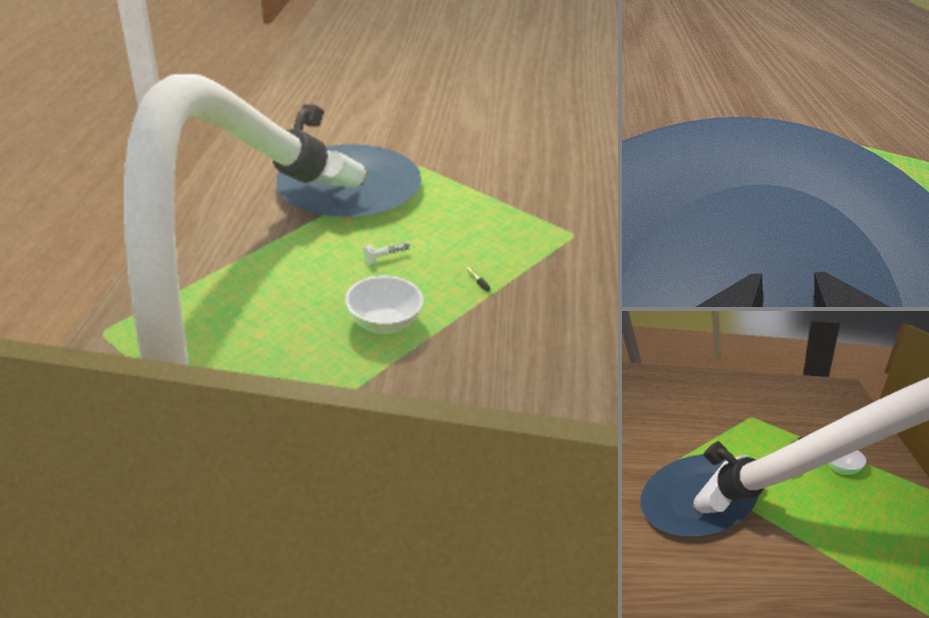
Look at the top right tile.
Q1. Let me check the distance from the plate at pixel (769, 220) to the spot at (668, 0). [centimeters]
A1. About 42.3 cm

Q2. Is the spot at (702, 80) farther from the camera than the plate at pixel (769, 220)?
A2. Yes

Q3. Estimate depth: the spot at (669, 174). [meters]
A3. About 0.164 m

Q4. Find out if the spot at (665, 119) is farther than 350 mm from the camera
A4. No

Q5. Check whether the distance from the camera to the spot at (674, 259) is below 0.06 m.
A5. No

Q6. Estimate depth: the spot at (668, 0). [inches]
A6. About 17.0 in

